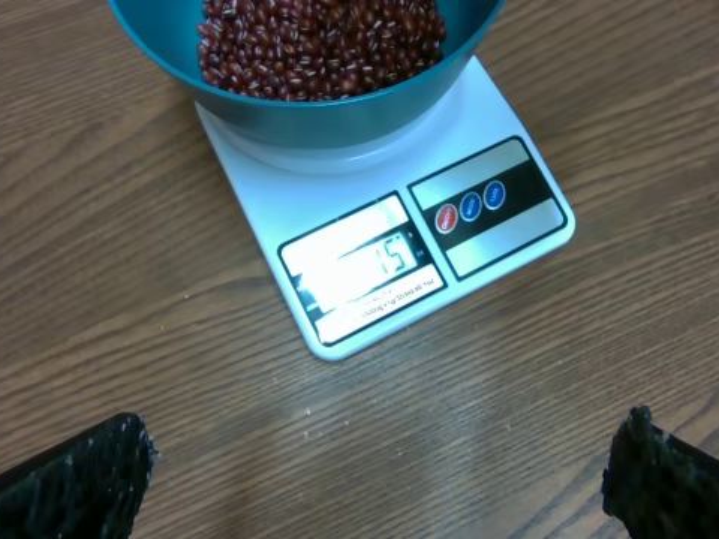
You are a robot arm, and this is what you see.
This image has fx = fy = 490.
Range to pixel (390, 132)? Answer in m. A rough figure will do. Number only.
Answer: 0.22
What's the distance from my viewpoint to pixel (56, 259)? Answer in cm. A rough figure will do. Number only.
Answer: 27
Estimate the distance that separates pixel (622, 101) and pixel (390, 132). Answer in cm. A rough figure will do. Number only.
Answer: 16
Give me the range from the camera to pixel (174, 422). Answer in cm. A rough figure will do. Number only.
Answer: 24
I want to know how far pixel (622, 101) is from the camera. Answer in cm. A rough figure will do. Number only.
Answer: 28
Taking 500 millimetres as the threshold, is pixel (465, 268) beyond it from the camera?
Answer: Nope
